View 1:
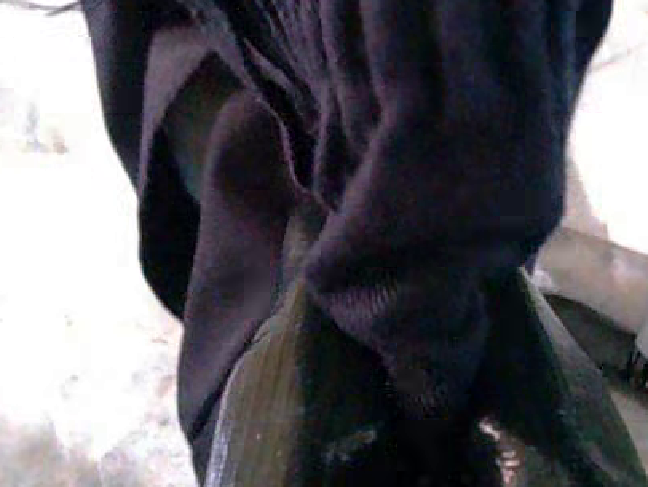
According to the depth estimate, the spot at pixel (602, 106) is 27.7 in from the camera.
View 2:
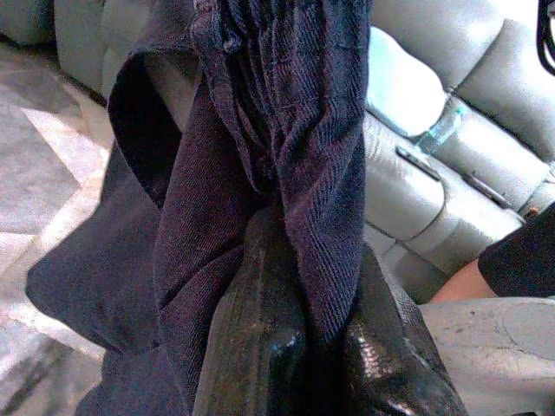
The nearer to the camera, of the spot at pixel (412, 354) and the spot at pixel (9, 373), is the spot at pixel (412, 354).
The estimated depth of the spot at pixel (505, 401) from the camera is 8.9 in.
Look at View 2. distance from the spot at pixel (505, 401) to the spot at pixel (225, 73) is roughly 10.4 in
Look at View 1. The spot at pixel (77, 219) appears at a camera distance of 28.8 in.
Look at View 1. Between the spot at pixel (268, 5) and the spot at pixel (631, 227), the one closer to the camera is the spot at pixel (268, 5).
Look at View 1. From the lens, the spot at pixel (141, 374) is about 27.0 in away.
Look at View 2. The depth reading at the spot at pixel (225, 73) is 3.3 in.
